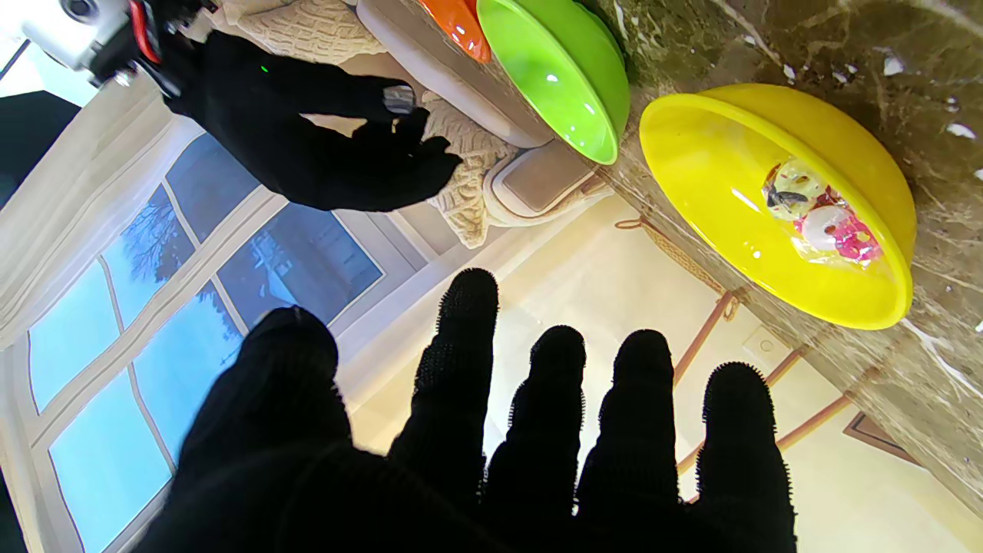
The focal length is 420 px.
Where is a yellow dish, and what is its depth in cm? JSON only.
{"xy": [714, 192], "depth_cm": 24.8}
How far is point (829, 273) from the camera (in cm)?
21.7
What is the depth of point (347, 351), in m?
0.572
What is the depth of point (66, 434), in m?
0.694
